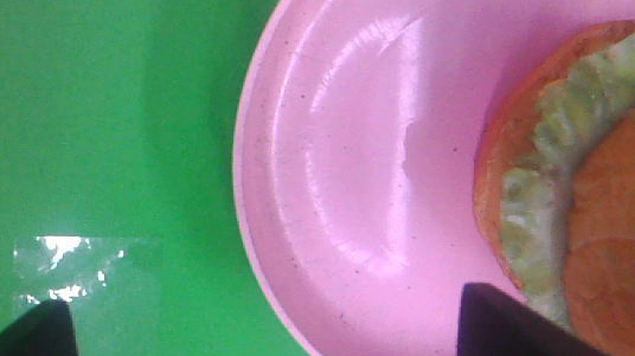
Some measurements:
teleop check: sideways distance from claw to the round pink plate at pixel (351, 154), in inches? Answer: Around 1.5 inches right.
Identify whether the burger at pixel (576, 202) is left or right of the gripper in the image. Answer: Pretty sure it's right.
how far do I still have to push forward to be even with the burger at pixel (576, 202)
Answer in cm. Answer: Estimated 5.3 centimeters.
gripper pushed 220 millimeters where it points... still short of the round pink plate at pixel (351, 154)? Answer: no
